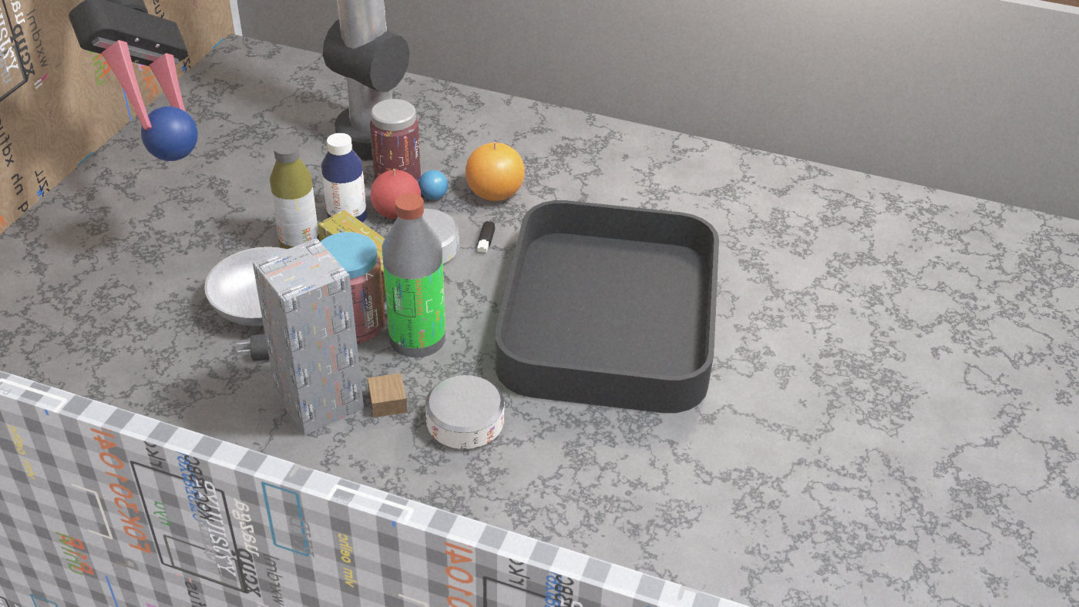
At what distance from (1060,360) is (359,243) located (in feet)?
2.726

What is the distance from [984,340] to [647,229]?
431 mm

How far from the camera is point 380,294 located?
4.553 feet

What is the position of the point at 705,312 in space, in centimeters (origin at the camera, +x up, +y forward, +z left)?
(-1.1, 146.1, -20.2)

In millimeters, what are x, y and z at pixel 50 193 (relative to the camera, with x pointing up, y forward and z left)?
(147, 1613, 655)

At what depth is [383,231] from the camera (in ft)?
5.147

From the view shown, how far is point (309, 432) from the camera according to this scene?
130.3 cm

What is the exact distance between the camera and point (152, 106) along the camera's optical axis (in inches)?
69.94

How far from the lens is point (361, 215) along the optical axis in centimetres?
157.2

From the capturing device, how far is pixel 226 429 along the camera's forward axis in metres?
1.306

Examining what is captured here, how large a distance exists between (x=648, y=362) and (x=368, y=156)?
538mm

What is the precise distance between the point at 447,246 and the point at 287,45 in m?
0.677

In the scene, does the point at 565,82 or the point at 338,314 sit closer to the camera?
the point at 338,314

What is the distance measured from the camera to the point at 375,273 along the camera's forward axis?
1.359 m

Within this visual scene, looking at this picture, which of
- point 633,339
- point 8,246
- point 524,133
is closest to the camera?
point 633,339

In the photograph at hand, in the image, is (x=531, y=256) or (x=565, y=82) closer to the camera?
(x=531, y=256)

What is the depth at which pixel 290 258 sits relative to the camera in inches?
48.02
